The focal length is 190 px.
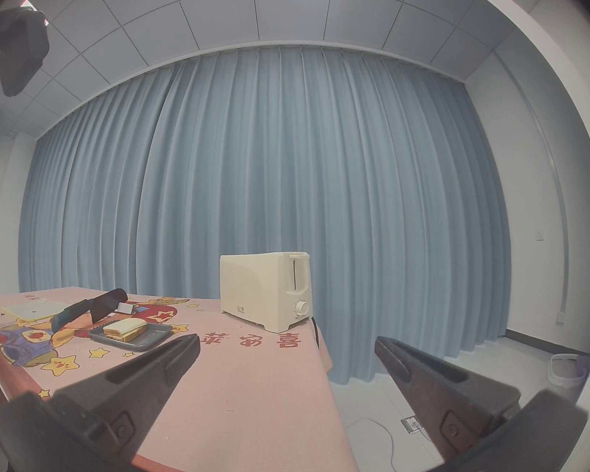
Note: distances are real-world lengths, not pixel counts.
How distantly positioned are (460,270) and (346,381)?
1183 mm

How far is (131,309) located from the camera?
0.376 metres

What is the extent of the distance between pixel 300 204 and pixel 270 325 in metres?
0.923

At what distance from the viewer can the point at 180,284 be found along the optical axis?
112.4 cm

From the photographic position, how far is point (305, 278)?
0.421m

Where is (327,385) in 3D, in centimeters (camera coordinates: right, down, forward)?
(4.0, 17.7, 18.2)

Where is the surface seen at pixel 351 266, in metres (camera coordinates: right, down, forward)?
(0.354, 0.192, 1.143)

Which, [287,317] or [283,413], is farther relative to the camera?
[287,317]

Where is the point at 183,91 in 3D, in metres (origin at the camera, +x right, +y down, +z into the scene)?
(-0.976, -1.308, 1.270)

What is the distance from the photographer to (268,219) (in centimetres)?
116.5

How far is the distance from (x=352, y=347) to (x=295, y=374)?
109.5 centimetres

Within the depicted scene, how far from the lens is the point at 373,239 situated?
115.5cm

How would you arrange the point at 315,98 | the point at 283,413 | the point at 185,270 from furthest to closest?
the point at 315,98 > the point at 185,270 > the point at 283,413

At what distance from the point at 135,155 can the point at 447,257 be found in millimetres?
2565

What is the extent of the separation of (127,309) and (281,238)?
2.823 ft

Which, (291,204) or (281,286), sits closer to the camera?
(281,286)

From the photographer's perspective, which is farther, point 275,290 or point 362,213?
point 362,213

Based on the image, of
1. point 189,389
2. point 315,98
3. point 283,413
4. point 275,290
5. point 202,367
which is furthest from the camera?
point 315,98

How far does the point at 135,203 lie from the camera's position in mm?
1113

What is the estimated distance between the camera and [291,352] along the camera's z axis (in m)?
0.265

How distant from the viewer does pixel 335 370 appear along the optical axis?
1.057m

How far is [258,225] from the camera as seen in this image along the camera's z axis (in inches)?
45.55

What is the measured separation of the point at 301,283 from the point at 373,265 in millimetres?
891
